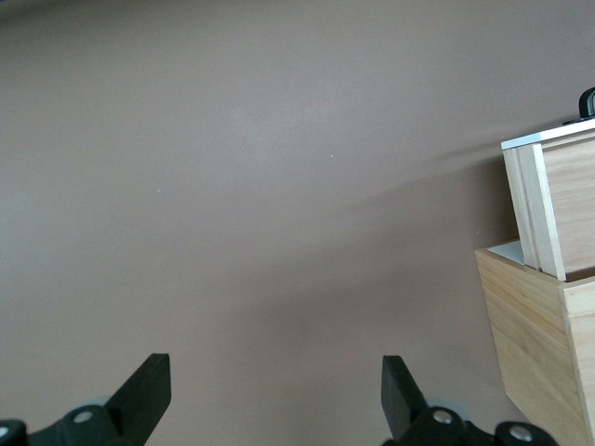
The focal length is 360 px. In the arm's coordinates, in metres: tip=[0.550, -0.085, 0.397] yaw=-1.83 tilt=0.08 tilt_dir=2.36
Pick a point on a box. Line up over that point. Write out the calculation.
Box: pixel (550, 163)
Going straight down, the gripper lands at: (304, 225)
Error right in the image ~ 0.286 m
Error up in the image ~ 0.089 m
Image right, in the arm's axes = (cos(yaw), sin(yaw)) = (cos(-1.83), sin(-1.83)) = (-0.256, -0.967)
Image up, in the arm's axes = (-sin(yaw), cos(yaw)) = (0.967, -0.256)
Move = error right * image right + error up * image up = 0.286 * (-0.256, -0.967) + 0.089 * (0.967, -0.256) = (0.013, -0.299) m
Goal = tip + move = (0.550, -0.085) + (0.013, -0.299) = (0.563, -0.384) m
Length of the move = sqrt(0.013**2 + (-0.299)**2) = 0.299 m
Lined up already (within 0.02 m)? 0.299 >= 0.02, so no
